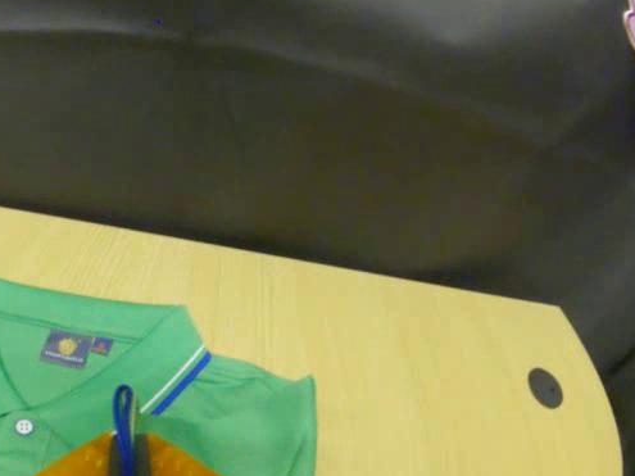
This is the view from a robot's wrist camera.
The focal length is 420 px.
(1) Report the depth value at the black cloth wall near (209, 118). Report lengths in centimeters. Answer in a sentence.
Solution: Seen from the camera, the black cloth wall near (209, 118) lies at a depth of 29.4 cm.
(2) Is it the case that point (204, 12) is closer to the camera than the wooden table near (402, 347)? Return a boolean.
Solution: True
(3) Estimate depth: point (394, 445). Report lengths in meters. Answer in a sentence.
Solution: From where the picture was taken, point (394, 445) is about 0.229 m away.
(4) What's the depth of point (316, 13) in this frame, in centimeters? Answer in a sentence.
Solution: The estimated depth of point (316, 13) from the camera is 26.1 cm.
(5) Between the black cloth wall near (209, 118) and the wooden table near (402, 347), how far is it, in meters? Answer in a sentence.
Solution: The estimated distance from the black cloth wall near (209, 118) to the wooden table near (402, 347) is 0.249 m.
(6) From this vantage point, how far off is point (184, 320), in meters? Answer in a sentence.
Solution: The camera sees point (184, 320) at a depth of 0.248 m.
